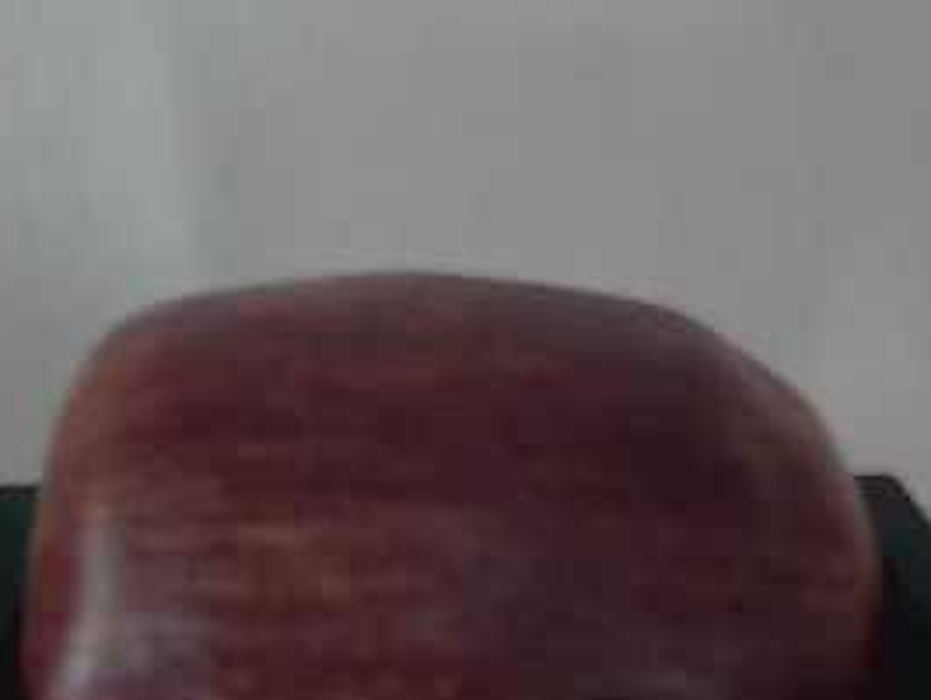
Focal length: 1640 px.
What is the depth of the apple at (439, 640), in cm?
12.7
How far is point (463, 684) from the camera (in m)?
0.120
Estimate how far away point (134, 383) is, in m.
0.136
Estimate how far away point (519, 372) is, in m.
0.133
